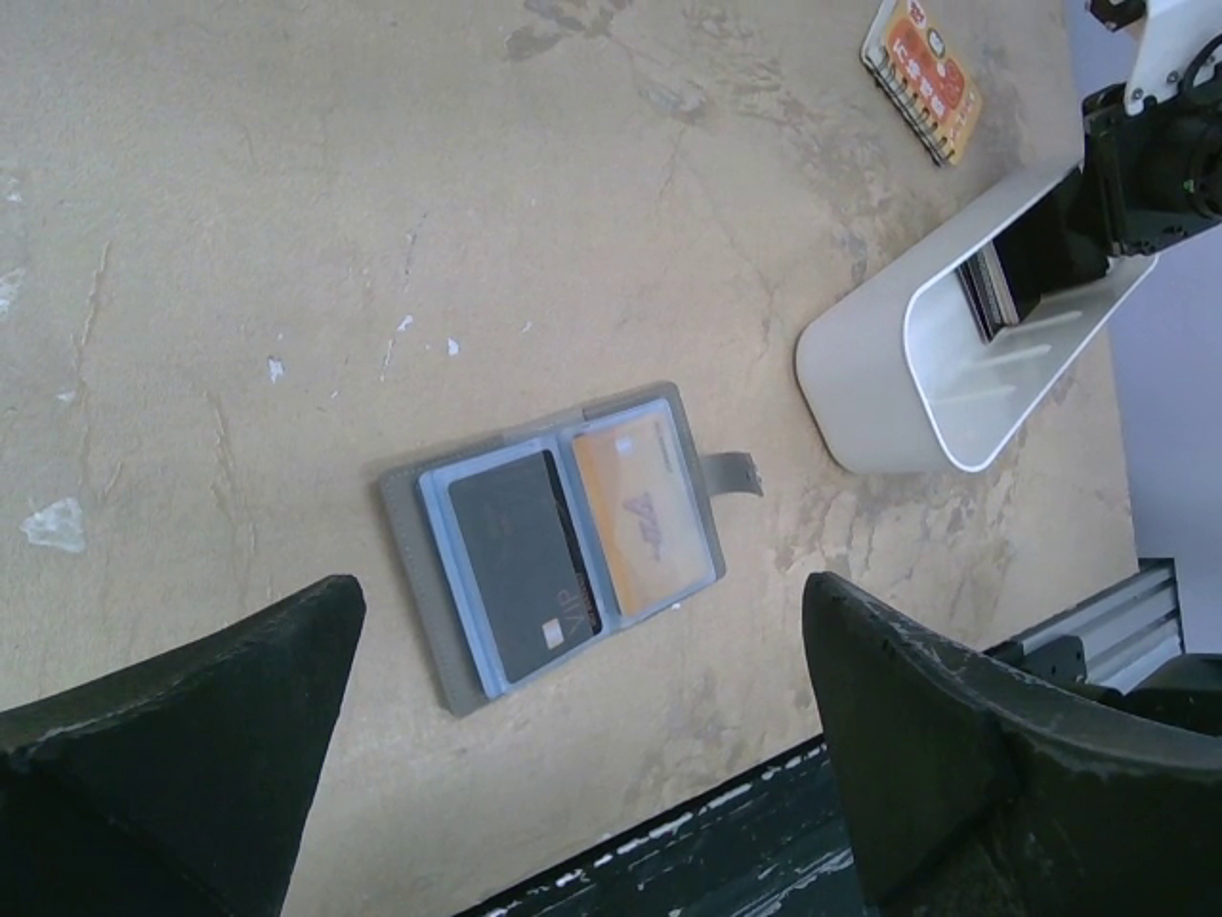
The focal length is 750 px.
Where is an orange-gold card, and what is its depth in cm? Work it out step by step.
Position in the image: (631, 459)
Endpoints: (619, 422), (671, 602)
Size in pixels = sqrt((671 - 619)**2 + (602 - 422)**2) = 187 px
True size ~ 8.9 cm
Depth = focal length * true size / size in pixels = 750 * 8.9 / 187 = 35.7 cm
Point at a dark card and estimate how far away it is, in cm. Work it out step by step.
Position in the image: (510, 507)
Endpoints: (498, 467), (557, 657)
Size in pixels = sqrt((557 - 498)**2 + (657 - 467)**2) = 199 px
True size ~ 8.4 cm
Depth = focal length * true size / size in pixels = 750 * 8.4 / 199 = 31.7 cm
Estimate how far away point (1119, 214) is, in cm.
43.6
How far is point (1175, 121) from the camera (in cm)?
40.4
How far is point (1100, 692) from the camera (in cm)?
47.2
